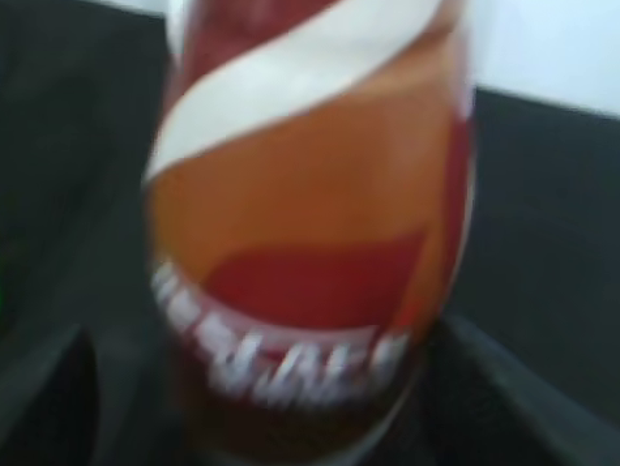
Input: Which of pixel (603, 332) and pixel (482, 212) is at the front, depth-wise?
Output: pixel (603, 332)
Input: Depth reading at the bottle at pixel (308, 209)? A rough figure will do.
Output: about 85 mm
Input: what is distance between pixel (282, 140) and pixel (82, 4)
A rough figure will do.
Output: about 277 mm
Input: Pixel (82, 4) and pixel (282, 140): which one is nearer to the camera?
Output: pixel (282, 140)
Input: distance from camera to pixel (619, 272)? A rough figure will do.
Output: about 208 mm
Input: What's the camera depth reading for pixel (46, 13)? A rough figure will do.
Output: about 309 mm
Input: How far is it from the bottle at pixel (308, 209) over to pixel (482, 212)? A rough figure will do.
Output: about 149 mm
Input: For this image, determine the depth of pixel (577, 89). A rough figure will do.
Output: about 280 mm
